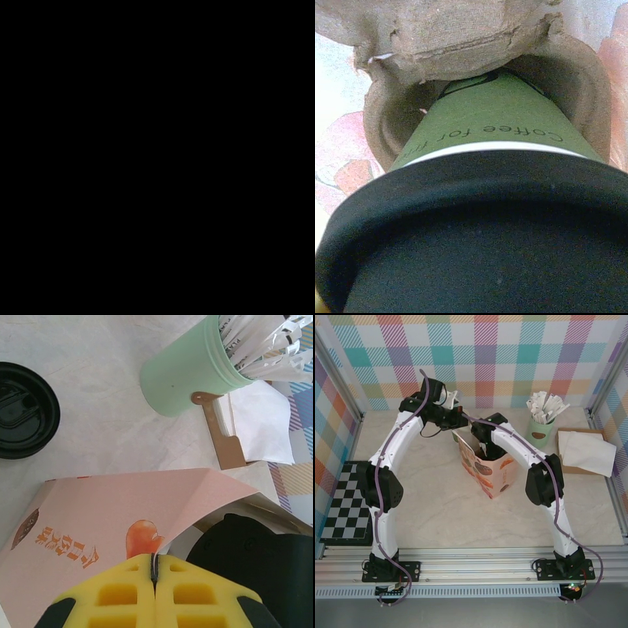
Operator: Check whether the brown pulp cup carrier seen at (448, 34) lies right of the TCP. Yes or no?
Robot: no
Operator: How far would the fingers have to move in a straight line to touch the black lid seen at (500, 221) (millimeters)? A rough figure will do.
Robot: 51 millimetres
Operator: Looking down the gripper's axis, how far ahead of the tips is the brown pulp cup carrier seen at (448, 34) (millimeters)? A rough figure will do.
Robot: 44 millimetres
